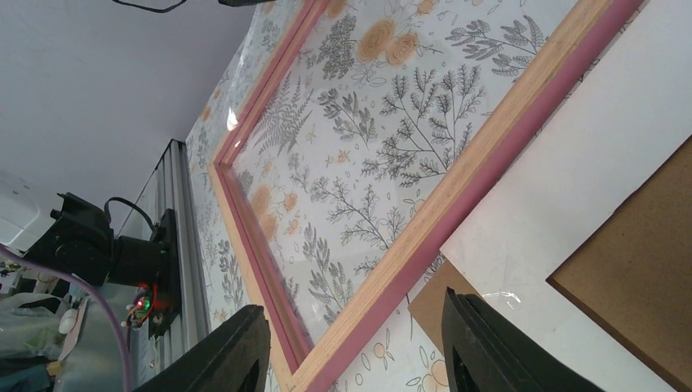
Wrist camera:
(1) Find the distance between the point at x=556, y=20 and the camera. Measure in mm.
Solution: around 191 millimetres
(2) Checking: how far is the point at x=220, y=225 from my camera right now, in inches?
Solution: around 16.5 inches
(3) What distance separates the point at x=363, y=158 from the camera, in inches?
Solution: around 10.7 inches
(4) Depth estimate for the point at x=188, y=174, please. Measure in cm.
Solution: around 58.7 centimetres
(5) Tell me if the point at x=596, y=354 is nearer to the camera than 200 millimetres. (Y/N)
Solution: Y
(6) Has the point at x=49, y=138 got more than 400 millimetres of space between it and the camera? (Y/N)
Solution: Y
